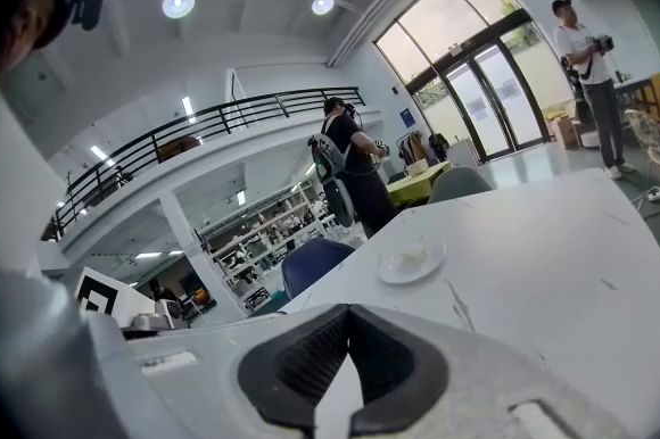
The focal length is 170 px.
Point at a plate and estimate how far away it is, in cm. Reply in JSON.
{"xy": [412, 263], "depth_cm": 33.1}
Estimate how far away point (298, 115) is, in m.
3.168
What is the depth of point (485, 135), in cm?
297.1
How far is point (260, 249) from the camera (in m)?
2.628
